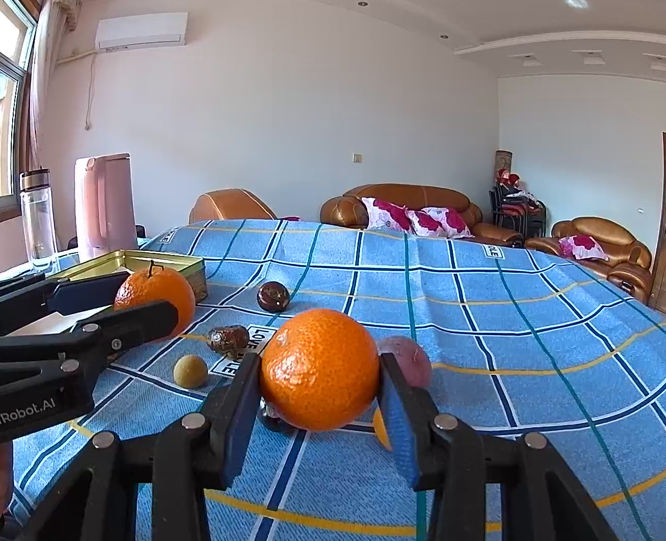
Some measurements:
the wrinkled brown fruit @ <226, 338> further than 2 feet from cam -> No.
In terms of distance from the camera, does the spot at <326, 133> exceed the pink appliance @ <105, 204>? -> Yes.
I'm trying to figure out how much farther back the spot at <583, 249> is than the spot at <153, 69>. Any idea? -> Looks like 2 feet.
Which is the closer of the two, the spot at <508, 168> or the stemmed orange @ <161, 287>? -> The stemmed orange @ <161, 287> is nearer.
If you stretched a string from the spot at <583, 249> straight to the stemmed orange @ <161, 287>, how long would it be? -> Straight line: 11 feet.
Is it the case that the spot at <135, 114> lies farther from the camera than the spot at <429, 187>? -> No.
